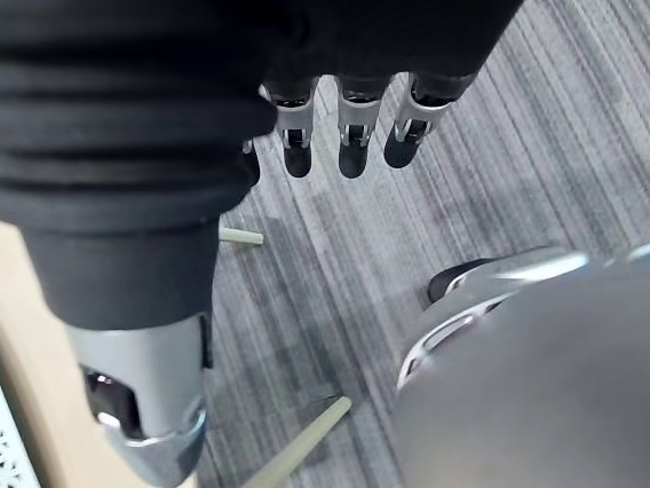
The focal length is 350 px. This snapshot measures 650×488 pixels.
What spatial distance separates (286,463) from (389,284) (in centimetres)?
33.7

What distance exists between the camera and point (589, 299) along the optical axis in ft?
0.631

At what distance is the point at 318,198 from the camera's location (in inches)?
25.70

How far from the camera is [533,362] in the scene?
0.176 m

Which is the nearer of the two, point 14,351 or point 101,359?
point 101,359

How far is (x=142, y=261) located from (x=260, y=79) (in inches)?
1.40

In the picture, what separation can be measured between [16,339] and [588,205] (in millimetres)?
710

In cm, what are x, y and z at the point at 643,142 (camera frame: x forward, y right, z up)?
(51.5, 44.5, 14.1)

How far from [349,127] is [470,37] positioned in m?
0.099

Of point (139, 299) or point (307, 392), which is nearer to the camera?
point (139, 299)

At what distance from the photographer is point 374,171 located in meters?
0.625

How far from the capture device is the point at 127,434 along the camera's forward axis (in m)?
0.078

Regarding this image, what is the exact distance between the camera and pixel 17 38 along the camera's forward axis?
1.50 inches

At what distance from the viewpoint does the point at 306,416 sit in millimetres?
639

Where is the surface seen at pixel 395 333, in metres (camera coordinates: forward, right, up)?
(0.599, 0.121, -0.155)

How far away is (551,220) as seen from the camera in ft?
1.778

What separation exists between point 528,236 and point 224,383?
2.017 feet

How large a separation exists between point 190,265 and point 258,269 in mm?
634

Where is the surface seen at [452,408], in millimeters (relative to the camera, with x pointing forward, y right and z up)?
(181, 66, -86)

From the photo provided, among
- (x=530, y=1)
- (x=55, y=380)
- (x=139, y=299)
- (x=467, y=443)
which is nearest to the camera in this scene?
(x=139, y=299)

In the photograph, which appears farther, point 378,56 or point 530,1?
point 530,1

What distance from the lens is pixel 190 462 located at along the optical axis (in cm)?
9.2

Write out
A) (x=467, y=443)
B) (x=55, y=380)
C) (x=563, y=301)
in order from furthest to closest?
(x=55, y=380)
(x=563, y=301)
(x=467, y=443)
